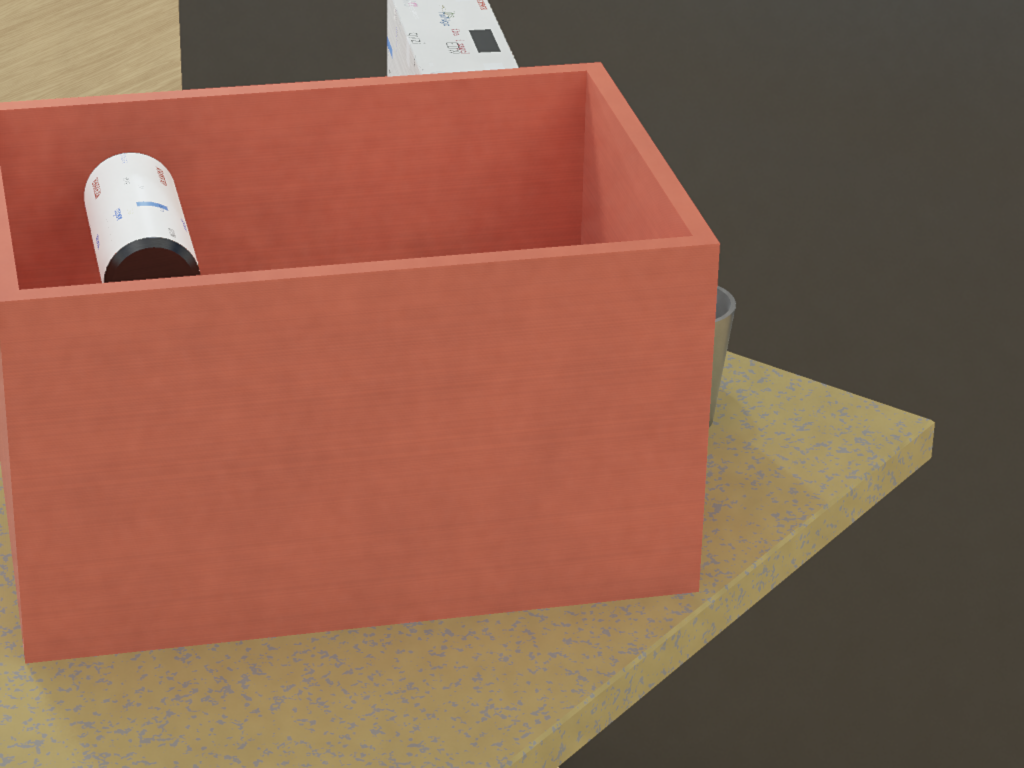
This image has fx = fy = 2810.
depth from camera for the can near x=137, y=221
1.54 m

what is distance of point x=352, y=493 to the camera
1.52 m

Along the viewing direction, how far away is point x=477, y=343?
1.49 m

